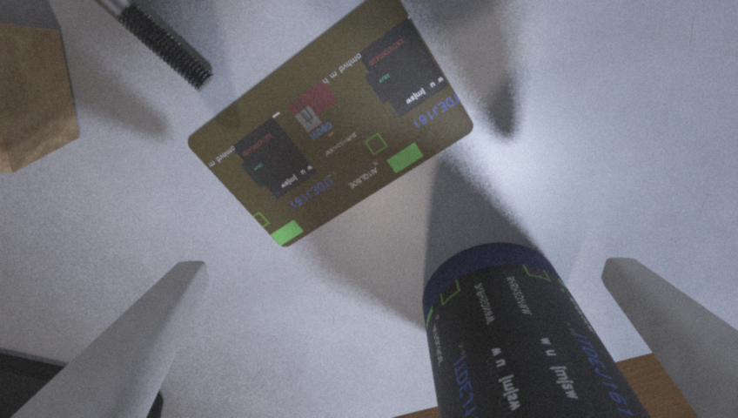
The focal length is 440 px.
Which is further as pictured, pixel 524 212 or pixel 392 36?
pixel 524 212

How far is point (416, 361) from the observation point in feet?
0.660

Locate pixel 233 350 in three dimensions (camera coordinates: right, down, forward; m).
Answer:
(-0.061, 0.064, 0.198)

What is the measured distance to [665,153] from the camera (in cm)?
15.4

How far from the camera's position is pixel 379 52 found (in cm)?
13.8

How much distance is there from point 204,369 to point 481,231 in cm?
14.2

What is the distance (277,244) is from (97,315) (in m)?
0.089

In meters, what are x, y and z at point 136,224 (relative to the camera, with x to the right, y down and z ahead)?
(-0.090, 0.006, 0.168)

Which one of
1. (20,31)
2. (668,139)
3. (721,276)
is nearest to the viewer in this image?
(20,31)

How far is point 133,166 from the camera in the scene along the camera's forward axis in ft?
0.516

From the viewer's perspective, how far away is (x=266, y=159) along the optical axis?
6.10 inches

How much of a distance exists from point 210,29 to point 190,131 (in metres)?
0.035

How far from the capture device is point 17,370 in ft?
0.637

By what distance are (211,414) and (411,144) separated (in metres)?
0.169

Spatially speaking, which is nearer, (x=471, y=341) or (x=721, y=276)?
(x=471, y=341)

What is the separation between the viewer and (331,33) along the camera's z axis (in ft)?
0.445

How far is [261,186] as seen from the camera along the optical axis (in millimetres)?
160

